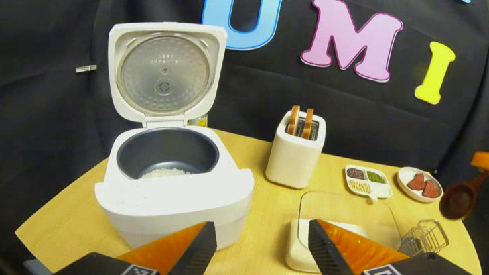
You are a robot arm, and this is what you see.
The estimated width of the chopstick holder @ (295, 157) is 12.0 cm.
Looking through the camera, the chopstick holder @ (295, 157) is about 50.1 cm away.
